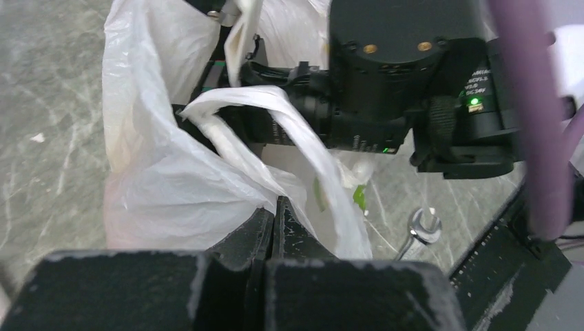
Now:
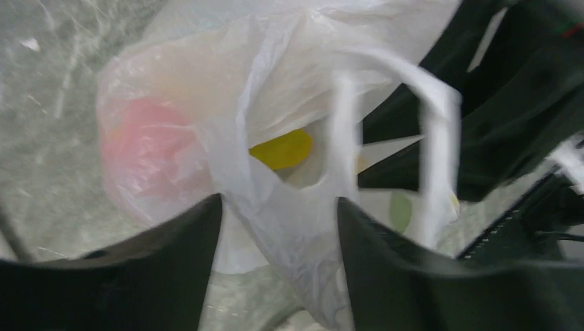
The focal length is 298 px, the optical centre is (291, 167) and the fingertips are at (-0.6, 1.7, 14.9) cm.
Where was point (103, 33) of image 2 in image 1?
[95, 120]
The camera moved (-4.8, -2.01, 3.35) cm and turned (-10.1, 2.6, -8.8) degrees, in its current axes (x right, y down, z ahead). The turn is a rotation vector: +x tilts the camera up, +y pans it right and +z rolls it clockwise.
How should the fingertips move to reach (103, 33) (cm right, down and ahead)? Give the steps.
Same point in image 1: (95, 120)
Lens distortion: small
With the camera's turn undone = (95, 120) rotated by (10.1, -2.6, 8.8) degrees = (78, 28)
Parallax in x = 78 - 103 = -25 px
Pixels from centre = 78 - 291 = -213 px
Depth = (focal length · move right - pixels from centre · move ahead) / parallax = (298 · (-4.8) - (-213) · 3.35) / (-25) = (-1430.4 - (-713.55)) / (-25) = -716.85 / (-25) = 28.7 cm
Right of the camera ≈ -18.3 cm
Down from the camera ≈ -13.0 cm
Offset = (right, down, depth) - fingertips = (-18.3, -13.0, 28.7) - (-0.6, 1.7, 14.9) = (-17.7, -14.7, 13.8) cm
Is that point where the fingertips would close? no
